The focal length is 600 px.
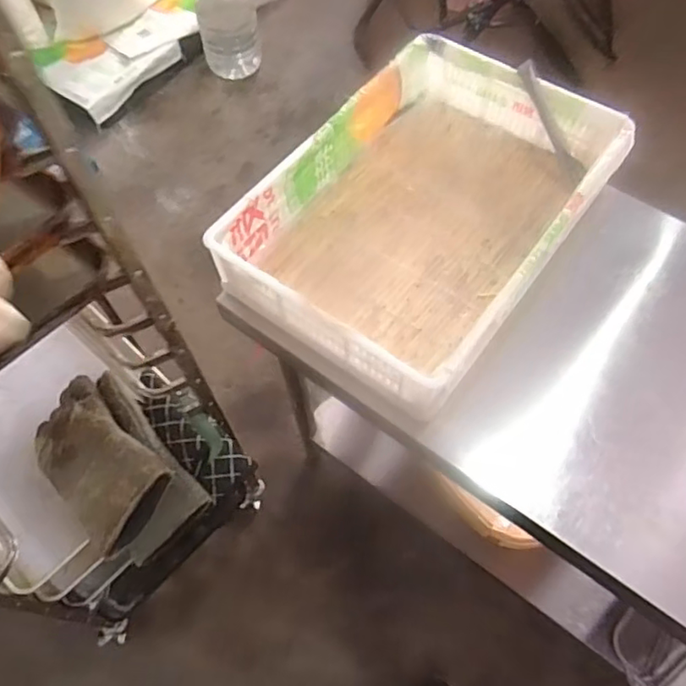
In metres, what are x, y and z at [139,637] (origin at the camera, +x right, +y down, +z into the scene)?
(-0.529, 0.765, 1.554)

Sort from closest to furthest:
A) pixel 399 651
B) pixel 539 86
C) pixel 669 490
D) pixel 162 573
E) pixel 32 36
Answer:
pixel 669 490 → pixel 539 86 → pixel 162 573 → pixel 399 651 → pixel 32 36

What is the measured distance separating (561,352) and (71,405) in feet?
3.076

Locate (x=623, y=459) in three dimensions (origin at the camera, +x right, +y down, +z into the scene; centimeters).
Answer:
(47.2, 19.6, 99.2)

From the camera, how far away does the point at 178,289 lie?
6.844 ft

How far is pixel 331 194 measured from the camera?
105.2 centimetres

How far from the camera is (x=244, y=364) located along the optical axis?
192.2cm

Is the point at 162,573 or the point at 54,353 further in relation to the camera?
the point at 162,573

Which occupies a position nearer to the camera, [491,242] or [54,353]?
[491,242]

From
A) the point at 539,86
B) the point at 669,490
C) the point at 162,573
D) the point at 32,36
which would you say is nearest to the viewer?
the point at 669,490

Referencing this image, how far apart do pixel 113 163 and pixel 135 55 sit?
18.47 inches

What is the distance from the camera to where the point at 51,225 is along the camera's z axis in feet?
1.920

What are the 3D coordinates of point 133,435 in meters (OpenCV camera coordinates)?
(-0.352, 0.155, 1.010)

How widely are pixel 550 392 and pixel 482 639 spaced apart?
673 millimetres

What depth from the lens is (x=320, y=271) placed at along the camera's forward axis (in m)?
0.972

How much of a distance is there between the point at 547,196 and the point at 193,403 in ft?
2.350

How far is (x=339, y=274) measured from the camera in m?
0.969

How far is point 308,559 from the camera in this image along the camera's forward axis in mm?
1557

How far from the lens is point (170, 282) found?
2089mm

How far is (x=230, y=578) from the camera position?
1543mm

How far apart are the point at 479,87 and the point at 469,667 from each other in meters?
1.335

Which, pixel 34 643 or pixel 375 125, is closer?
pixel 375 125

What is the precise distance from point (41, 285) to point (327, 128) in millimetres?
511
